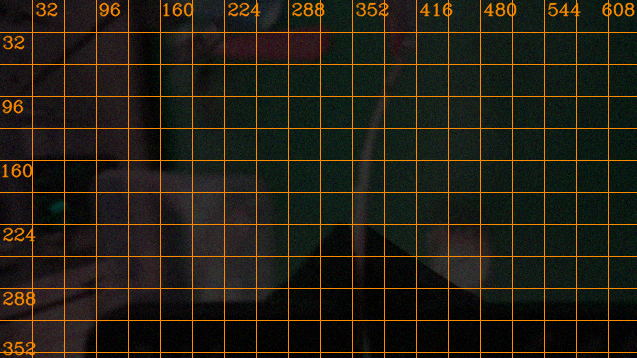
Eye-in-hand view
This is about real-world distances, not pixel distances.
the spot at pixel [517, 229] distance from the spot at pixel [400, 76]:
107 mm
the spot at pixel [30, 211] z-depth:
2134 mm
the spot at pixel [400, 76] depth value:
194 mm
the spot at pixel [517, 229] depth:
166 mm
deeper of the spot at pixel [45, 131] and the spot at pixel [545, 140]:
The spot at pixel [45, 131]
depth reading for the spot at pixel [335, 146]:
227 mm
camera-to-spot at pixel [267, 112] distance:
262 mm
